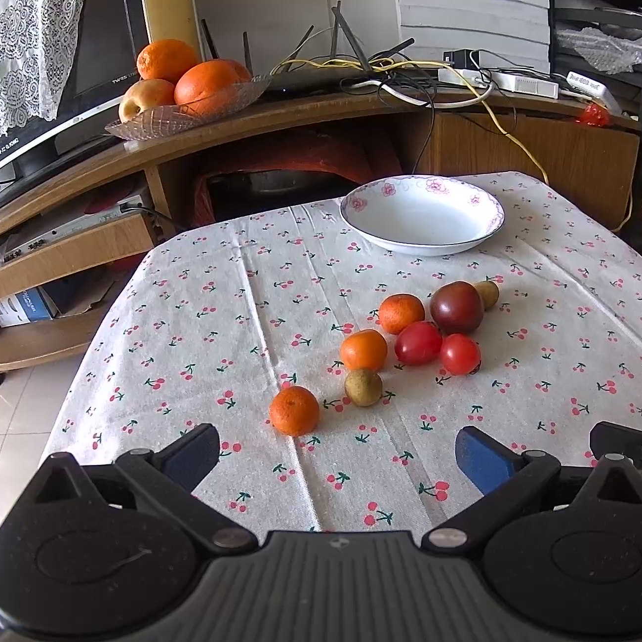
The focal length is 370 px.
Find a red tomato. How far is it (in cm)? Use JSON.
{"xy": [417, 346], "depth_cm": 24.4}
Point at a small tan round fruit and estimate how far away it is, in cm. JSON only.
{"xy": [362, 384], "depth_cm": 21.9}
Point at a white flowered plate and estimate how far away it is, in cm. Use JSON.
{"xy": [420, 215], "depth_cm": 40.4}
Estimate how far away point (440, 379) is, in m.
0.244
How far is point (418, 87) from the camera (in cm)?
40.1
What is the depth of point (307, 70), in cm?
51.6
